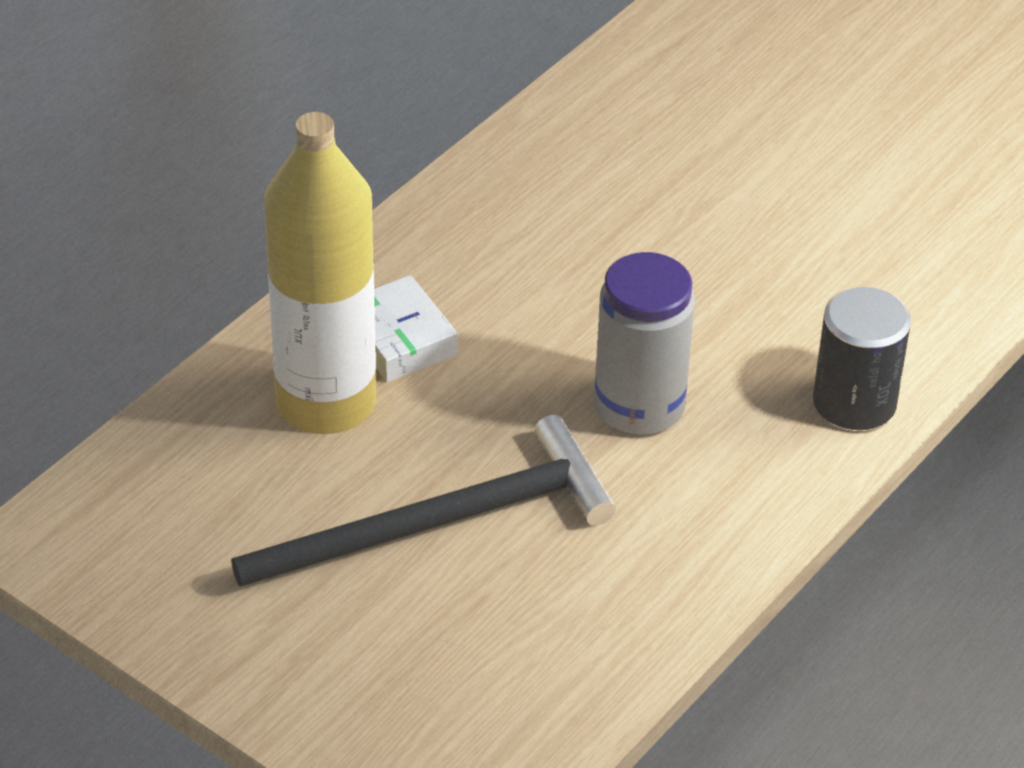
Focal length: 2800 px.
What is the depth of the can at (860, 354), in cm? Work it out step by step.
Physical size ≈ 12.6 cm
Endpoints: (848, 429), (872, 287)
Size in pixels = √((872 − 848)² + (429 − 287)²) = 144 px
Distance from the camera = focal length × physical size / size in pixels = 2800 × 12.6 / 144 = 245.0 cm
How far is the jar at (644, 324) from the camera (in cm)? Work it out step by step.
Physical size ≈ 16.2 cm
Endpoints: (639, 433), (649, 252)
Size in pixels = √((649 − 639)² + (433 − 252)²) = 181 px
Distance from the camera = focal length × physical size / size in pixels = 2800 × 16.2 / 181 = 250.6 cm
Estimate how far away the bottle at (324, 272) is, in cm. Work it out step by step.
Physical size ≈ 8.6 cm
Endpoints: (268, 274), (372, 271)
Size in pixels = √((372 − 268)² + (274 − 271)²) = 104 px
Distance from the camera = focal length × physical size / size in pixels = 2800 × 8.6 / 104 = 231.5 cm
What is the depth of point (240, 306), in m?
3.612
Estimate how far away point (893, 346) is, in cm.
236.3
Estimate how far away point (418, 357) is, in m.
2.465
